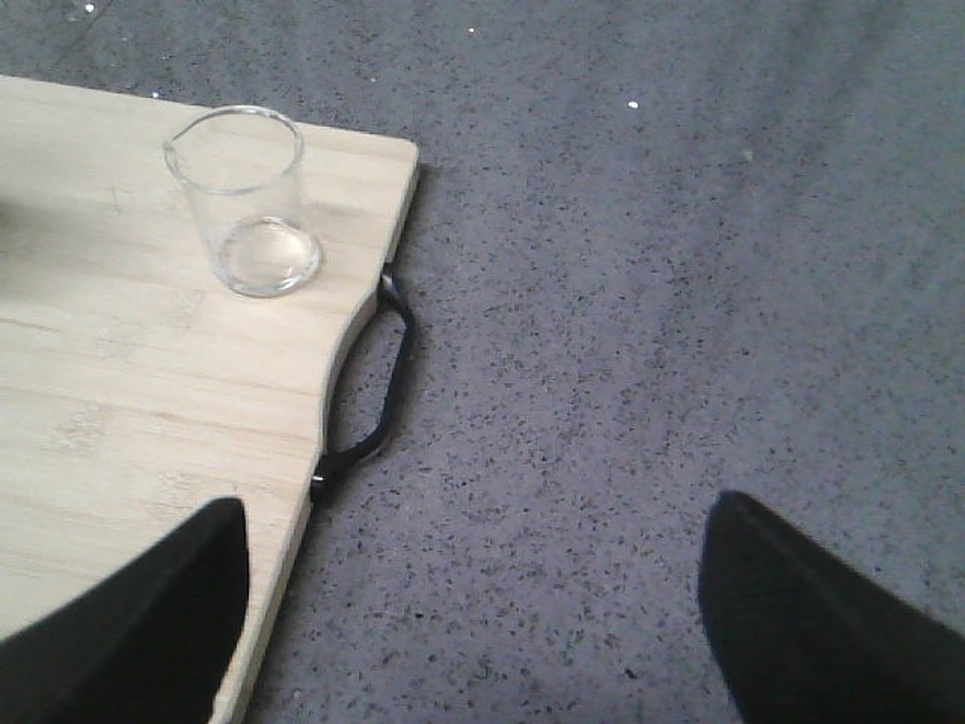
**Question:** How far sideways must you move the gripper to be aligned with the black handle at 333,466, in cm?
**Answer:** 5.4 cm left, more or less.

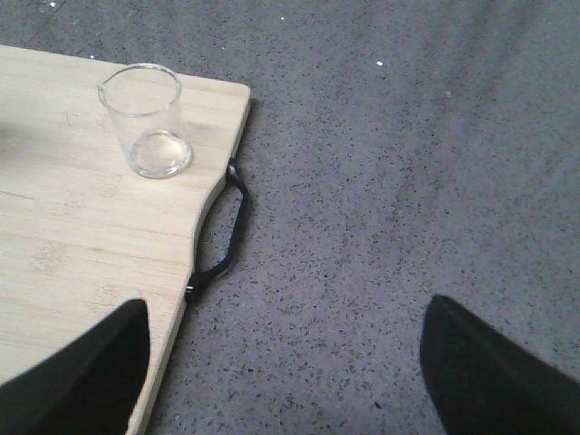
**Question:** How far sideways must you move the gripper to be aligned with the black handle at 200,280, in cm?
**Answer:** 5.4 cm left, more or less.

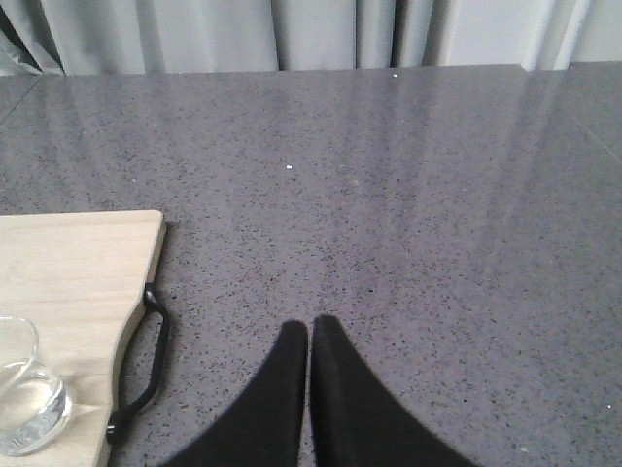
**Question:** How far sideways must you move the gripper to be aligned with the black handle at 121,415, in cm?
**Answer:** 10.8 cm left, more or less.

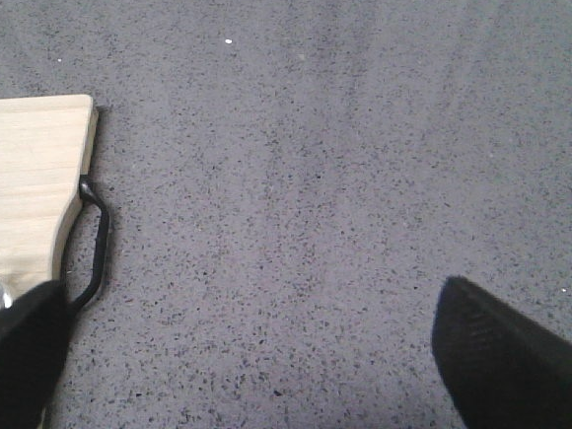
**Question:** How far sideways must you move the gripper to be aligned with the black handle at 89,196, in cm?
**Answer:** 11.2 cm left, more or less.

